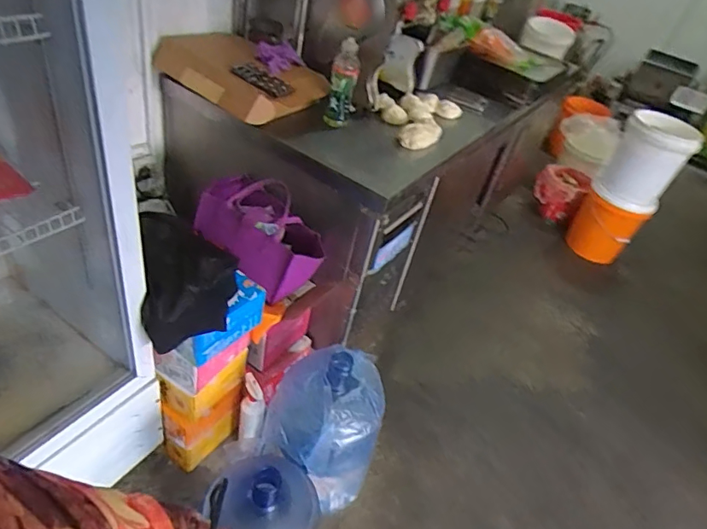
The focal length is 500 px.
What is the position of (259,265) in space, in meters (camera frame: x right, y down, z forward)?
(-0.237, 0.003, 1.246)

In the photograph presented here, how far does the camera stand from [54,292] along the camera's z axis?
126.7 centimetres

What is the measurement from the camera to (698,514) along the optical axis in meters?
1.595

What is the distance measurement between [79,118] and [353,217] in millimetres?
684

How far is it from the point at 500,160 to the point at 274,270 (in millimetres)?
1208

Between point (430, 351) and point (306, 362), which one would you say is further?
point (430, 351)

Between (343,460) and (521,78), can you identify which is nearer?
(343,460)

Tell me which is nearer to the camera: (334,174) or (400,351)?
(334,174)

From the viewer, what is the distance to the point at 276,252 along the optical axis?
126.7cm

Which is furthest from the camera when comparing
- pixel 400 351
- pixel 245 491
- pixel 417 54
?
pixel 400 351

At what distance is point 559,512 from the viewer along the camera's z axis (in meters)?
1.578

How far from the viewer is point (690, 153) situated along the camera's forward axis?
2309 millimetres

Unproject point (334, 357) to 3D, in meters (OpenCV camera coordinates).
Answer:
(-0.047, 0.226, 1.211)

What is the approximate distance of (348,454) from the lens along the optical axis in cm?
123.1

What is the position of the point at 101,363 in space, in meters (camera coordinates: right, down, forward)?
(-0.594, 0.234, 1.169)

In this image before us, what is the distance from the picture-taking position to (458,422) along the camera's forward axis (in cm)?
174.9

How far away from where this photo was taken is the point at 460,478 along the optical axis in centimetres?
159.5

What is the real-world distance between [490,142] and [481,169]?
0.133 metres

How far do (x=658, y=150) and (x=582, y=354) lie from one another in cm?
108.5

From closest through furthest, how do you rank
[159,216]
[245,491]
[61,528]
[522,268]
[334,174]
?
[61,528], [245,491], [159,216], [334,174], [522,268]

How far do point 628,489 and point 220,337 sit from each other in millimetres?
1438

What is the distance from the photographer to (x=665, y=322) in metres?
2.398

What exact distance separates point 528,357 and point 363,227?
116.3 cm
